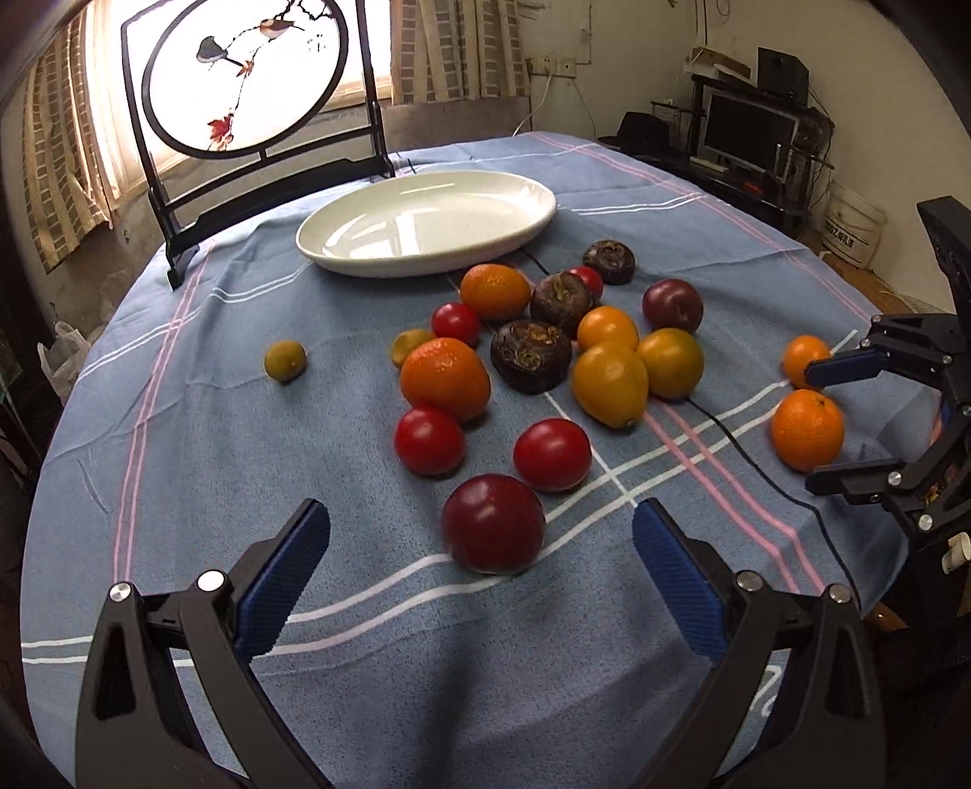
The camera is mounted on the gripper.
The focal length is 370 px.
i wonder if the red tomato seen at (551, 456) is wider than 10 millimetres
Yes.

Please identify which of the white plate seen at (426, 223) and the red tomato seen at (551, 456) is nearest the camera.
Closer: the red tomato

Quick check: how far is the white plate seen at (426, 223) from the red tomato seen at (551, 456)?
308 millimetres

